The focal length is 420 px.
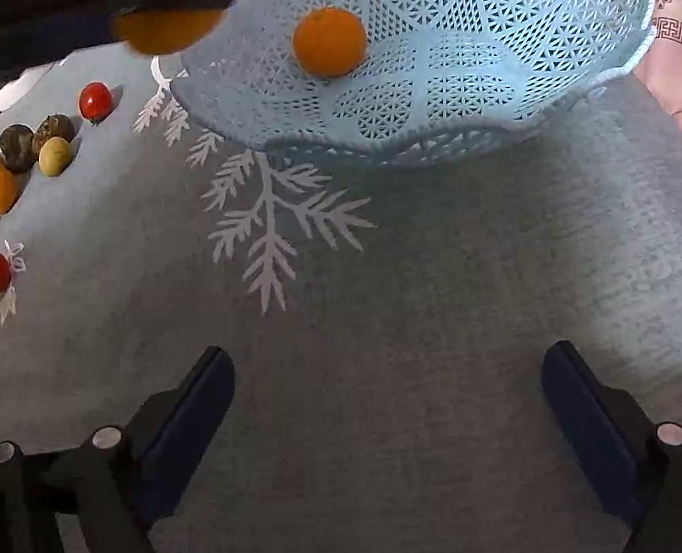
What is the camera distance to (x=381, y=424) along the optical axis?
11.3cm

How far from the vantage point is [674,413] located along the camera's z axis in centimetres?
8.3

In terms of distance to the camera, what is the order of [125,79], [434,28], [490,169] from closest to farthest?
[490,169] < [434,28] < [125,79]

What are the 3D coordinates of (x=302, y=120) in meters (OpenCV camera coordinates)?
(-0.020, -0.074, 0.191)

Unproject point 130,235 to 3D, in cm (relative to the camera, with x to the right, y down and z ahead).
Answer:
(-10.3, -1.8, 18.7)

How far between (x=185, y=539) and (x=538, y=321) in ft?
0.417

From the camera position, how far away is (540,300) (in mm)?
116

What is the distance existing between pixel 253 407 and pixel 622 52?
178mm

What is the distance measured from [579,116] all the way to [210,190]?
0.560 ft

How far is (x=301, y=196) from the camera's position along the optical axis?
170 mm

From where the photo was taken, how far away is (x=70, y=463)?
6.1cm

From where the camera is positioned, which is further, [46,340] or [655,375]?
[46,340]

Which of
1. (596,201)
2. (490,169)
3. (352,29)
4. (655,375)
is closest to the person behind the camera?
(655,375)

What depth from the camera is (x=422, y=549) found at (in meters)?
0.090

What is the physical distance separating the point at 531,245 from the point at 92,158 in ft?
0.874

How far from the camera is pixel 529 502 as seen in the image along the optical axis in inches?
3.51

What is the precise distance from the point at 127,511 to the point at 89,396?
11.6 cm

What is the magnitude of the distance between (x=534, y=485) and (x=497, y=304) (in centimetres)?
5.6

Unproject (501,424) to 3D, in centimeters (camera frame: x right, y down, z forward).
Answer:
(4.2, 4.1, 10.2)

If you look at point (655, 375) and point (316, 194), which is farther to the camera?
point (316, 194)

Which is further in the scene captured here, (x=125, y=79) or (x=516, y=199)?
(x=125, y=79)

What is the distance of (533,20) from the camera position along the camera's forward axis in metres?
0.177

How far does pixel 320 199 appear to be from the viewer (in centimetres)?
16.7
